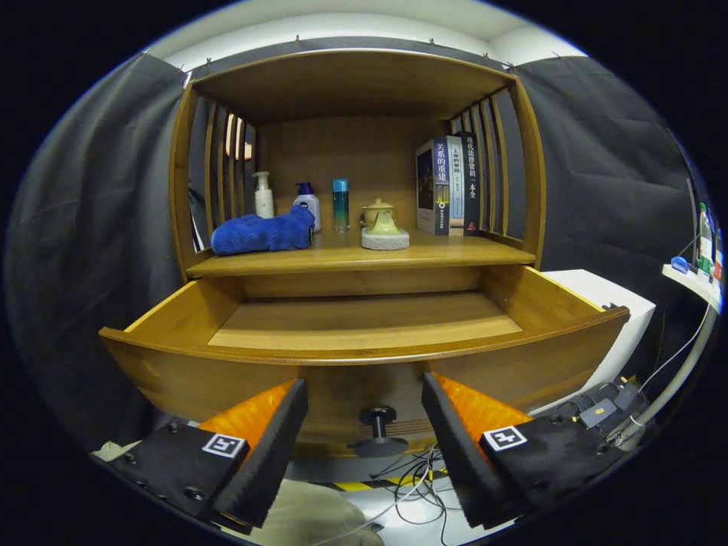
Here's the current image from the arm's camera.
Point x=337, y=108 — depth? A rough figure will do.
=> 50 centimeters
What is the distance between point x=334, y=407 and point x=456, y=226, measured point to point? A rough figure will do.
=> 48 centimeters
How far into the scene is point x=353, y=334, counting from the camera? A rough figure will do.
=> 36 centimeters
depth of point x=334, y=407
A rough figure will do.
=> 14 centimeters
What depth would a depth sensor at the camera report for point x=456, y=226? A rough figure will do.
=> 51 centimeters
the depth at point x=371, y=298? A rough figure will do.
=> 49 centimeters
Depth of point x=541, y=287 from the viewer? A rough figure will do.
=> 29 centimeters
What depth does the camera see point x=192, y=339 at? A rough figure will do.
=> 29 centimeters
